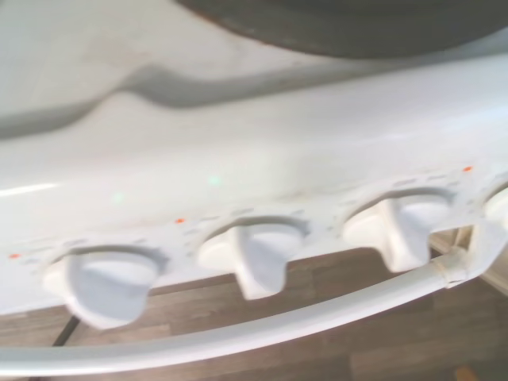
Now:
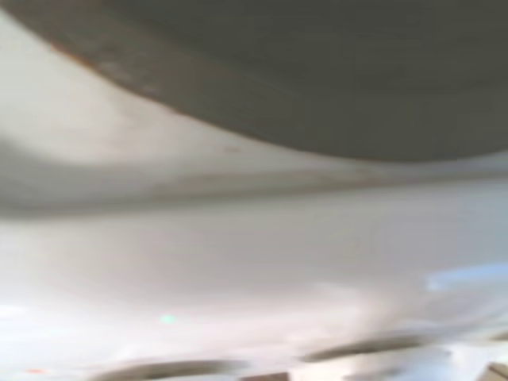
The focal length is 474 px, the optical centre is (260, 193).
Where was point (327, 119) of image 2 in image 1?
[336, 37]
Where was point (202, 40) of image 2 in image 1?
[259, 0]
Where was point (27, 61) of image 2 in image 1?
[165, 24]
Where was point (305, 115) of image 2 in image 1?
[323, 36]
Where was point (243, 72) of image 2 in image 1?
[284, 15]
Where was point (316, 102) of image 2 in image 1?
[329, 28]
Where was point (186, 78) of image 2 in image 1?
[252, 23]
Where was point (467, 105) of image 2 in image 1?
[421, 19]
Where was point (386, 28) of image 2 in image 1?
out of view
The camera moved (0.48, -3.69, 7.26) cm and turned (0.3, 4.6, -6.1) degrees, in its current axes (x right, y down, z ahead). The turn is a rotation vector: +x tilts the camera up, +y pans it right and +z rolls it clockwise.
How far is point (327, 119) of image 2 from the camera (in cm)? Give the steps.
Match in image 1: (336, 37)
Lens distortion: small
Corrected for the turn = (336, 37) rotated by (-0.3, -4.6, 6.1) degrees = (313, 48)
Disparity in y = 48 - 119 = -71 px
Pixels from centre = 48 - 193 = -145 px
Depth = (focal length × move down - pixels from centre × move ahead) / disparity = (474 × (-3.69) - (-145) × 7.26) / (-71) = (-1749.06 - (-1052.7)) / (-71) = -696.36 / (-71) = 9.8 cm
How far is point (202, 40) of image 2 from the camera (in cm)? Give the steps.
Match in image 1: (259, 0)
Lens distortion: small
Corrected for the turn = (259, 0) rotated by (-0.3, -4.6, 6.1) degrees = (241, 2)
Disparity in x = 241 - 202 = 39 px
Pixels from centre = 241 - 260 = -19 px
Depth = (focal length × move right - pixels from centre × move ahead) / disparity = (474 × 0.48 - (-19) × 7.26) / 39 = (227.52 - (-137.94)) / 39 = 365.46 / 39 = 9.4 cm
